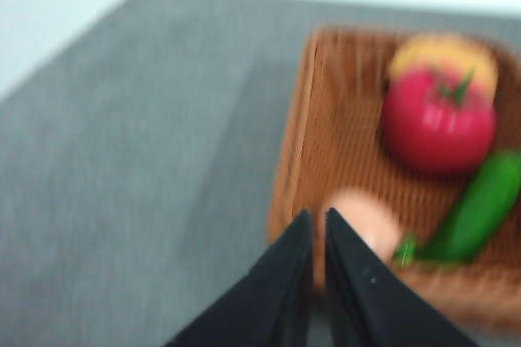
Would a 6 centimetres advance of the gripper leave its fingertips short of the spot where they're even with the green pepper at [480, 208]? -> yes
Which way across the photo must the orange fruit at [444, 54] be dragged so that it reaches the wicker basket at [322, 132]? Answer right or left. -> left
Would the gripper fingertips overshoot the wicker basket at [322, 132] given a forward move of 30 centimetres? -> yes
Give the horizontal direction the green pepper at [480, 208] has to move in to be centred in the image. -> left
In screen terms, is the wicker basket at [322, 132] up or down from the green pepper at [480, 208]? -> up
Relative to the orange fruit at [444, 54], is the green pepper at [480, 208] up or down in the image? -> down
